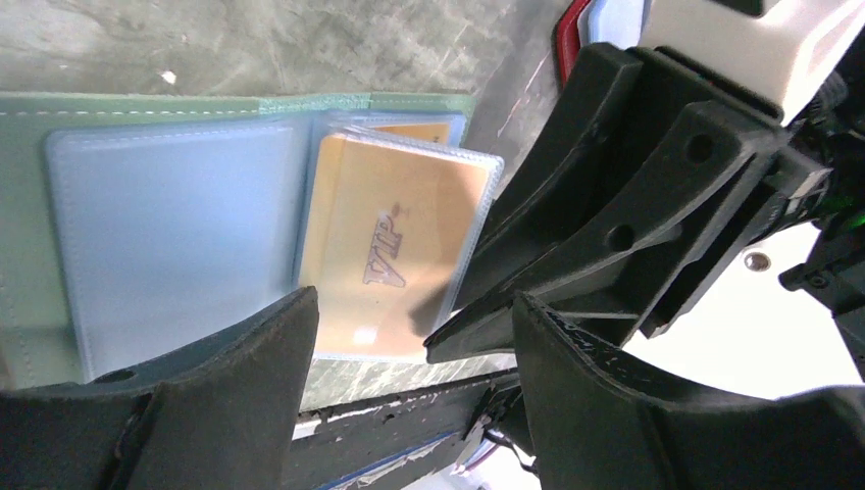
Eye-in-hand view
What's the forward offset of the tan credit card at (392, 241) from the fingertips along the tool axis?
about 0.6 in
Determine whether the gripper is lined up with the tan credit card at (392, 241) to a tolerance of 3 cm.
yep
